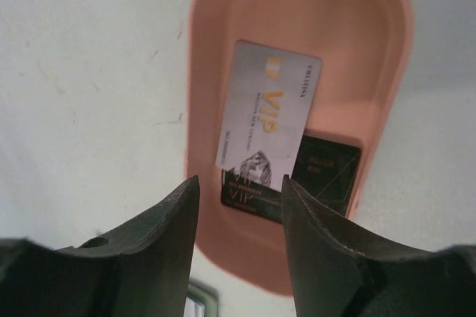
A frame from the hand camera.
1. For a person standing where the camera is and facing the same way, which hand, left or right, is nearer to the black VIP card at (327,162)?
Right
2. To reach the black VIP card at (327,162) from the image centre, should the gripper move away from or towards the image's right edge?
Towards
